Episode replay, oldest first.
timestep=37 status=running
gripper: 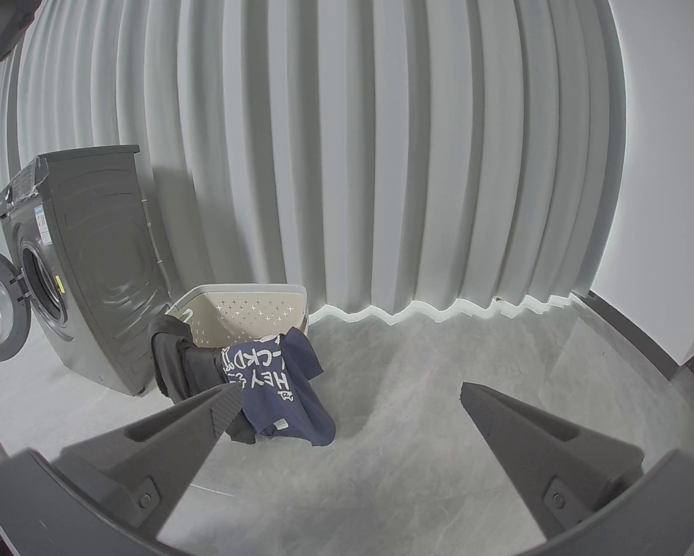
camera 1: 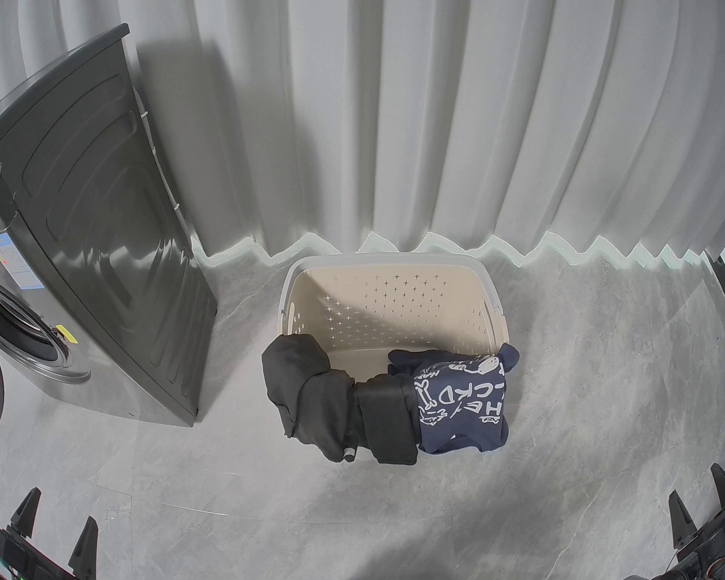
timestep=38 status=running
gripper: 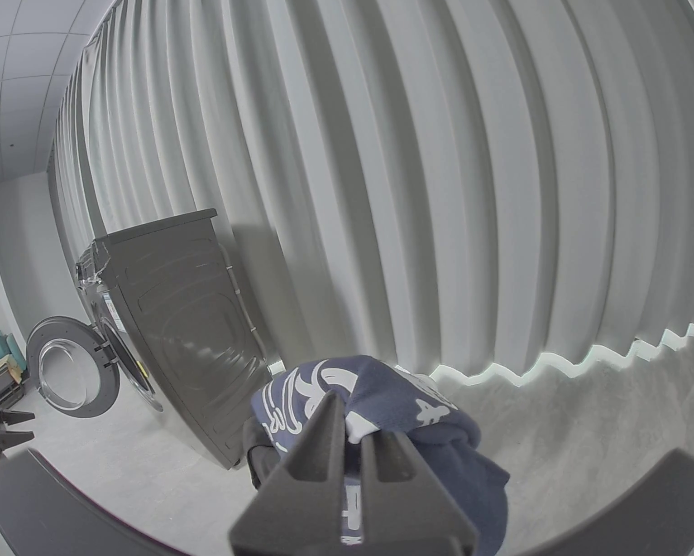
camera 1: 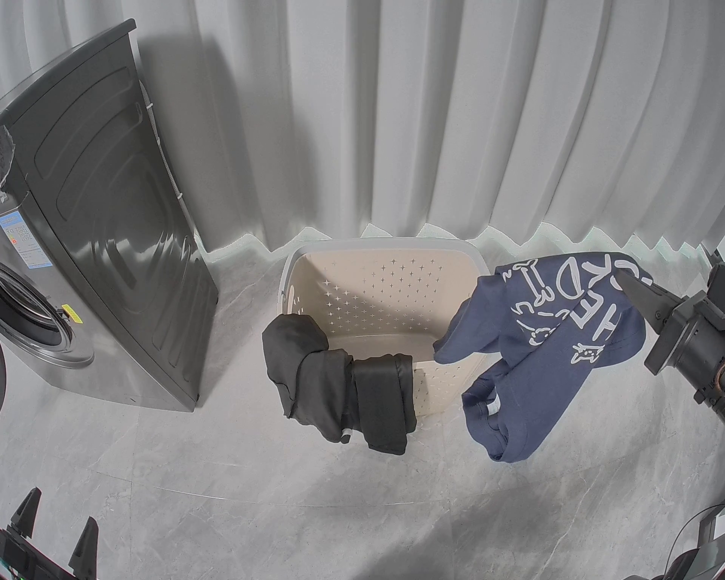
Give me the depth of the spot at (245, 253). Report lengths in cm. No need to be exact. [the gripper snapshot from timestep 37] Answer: 101
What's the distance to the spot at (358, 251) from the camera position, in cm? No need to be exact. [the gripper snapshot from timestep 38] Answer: 77
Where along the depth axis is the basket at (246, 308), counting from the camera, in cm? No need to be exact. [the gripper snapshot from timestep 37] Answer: 70
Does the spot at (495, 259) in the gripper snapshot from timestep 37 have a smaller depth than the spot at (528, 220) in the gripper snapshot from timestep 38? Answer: no
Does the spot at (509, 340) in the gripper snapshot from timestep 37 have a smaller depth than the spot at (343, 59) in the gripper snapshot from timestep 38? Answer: no
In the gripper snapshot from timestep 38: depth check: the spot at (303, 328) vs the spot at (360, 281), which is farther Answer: spot at (303, 328)
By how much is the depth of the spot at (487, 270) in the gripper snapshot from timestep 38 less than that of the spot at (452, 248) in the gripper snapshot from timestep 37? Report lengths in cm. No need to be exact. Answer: 27
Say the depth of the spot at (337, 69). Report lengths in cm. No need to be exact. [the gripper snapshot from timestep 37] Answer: 65
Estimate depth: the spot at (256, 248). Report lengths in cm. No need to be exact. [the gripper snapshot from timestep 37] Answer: 94
